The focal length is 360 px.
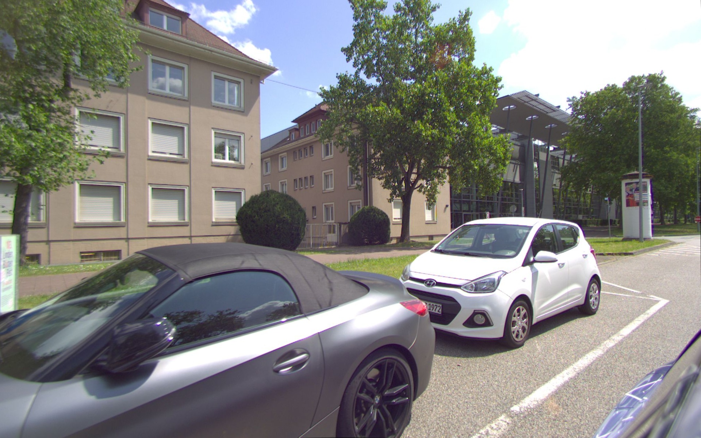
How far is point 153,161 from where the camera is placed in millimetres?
20445

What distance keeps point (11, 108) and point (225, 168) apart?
12.0m

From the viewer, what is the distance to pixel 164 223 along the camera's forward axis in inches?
816

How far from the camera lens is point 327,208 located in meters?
34.9

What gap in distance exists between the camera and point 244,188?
24.0 metres

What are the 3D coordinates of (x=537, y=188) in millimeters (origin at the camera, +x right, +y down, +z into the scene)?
(38540, -5013, 72714)

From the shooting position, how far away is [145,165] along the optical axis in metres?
20.1

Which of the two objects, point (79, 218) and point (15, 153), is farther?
point (79, 218)

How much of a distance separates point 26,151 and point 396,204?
83.0 feet

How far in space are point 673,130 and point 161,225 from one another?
5114 cm

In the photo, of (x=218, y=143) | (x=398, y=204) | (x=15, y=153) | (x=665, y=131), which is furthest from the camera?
(x=665, y=131)

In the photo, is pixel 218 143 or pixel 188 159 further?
pixel 218 143

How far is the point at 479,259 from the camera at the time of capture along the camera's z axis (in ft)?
14.9

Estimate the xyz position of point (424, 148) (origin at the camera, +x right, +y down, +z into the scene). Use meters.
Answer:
(4.23, -3.44, 19.39)

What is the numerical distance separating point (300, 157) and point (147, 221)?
19.9 meters

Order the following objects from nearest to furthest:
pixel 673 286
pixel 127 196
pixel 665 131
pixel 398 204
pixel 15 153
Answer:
1. pixel 673 286
2. pixel 15 153
3. pixel 127 196
4. pixel 398 204
5. pixel 665 131

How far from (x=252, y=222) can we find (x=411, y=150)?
9412 millimetres

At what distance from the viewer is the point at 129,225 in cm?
1958

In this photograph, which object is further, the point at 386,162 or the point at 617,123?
the point at 617,123

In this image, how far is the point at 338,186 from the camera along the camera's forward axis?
3285 centimetres

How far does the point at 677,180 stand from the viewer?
3801 centimetres

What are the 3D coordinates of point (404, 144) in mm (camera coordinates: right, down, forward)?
(3247, -3737, 20105)

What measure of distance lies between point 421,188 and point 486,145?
28.9 ft
